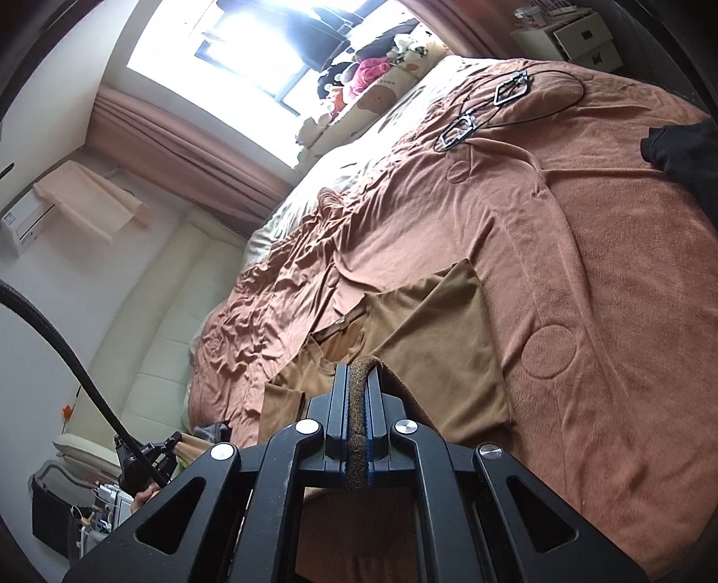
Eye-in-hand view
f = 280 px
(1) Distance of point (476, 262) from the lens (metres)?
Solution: Approximately 0.317m
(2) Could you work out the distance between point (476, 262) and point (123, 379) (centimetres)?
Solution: Approximately 153.2cm
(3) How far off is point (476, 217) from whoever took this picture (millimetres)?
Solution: Approximately 350mm
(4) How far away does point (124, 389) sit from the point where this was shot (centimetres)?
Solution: Approximately 100.0cm
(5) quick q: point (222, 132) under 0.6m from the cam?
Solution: No
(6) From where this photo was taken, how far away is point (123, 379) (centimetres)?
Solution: Approximately 101.5cm
